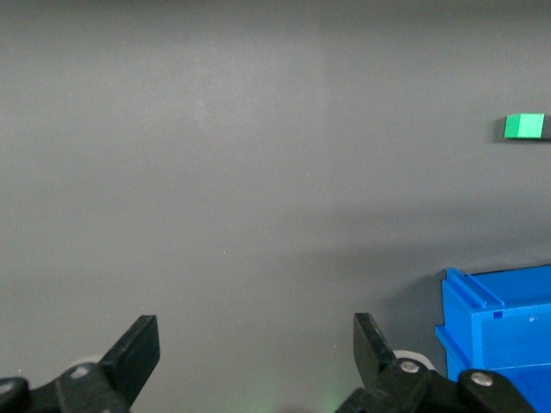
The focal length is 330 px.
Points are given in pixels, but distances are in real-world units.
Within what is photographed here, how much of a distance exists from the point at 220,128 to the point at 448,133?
0.385 meters

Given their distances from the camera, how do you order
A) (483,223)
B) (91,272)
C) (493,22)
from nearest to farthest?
(493,22) → (483,223) → (91,272)

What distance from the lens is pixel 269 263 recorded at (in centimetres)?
62.4

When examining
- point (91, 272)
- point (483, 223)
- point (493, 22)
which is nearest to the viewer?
point (493, 22)

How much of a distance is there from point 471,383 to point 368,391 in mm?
32

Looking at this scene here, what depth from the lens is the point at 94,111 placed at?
1.901 ft

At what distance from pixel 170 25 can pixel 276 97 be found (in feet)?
0.685

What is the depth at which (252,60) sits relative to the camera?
0.546m

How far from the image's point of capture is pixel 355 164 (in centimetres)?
57.4

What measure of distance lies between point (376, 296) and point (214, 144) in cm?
40.7

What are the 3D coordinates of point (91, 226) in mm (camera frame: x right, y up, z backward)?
(-353, -31, -628)

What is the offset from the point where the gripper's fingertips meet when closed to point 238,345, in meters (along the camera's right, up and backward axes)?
(-0.068, -0.209, -0.503)

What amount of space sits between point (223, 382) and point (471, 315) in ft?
1.614

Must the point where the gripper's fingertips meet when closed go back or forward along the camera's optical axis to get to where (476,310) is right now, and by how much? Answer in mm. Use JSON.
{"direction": "forward", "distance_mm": 314}

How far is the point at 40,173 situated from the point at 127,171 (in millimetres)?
167

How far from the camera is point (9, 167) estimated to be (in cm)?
61.1

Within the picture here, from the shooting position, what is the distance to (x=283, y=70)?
0.547 meters

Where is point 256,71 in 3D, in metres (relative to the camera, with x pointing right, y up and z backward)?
(-0.035, 0.229, -0.550)

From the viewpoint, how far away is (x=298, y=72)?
54.7 centimetres

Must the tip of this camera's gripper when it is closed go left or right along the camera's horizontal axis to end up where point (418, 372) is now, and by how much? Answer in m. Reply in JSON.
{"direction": "right", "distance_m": 0.053}

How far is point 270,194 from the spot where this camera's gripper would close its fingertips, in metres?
0.440

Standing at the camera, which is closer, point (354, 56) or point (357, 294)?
point (354, 56)

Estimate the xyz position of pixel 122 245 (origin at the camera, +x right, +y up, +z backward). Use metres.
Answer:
(-0.296, -0.068, -0.633)

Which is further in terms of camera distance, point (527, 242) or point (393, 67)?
point (527, 242)

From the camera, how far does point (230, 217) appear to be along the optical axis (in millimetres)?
609

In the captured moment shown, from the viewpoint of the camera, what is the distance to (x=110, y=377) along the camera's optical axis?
112 mm

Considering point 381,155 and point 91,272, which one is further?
point 91,272
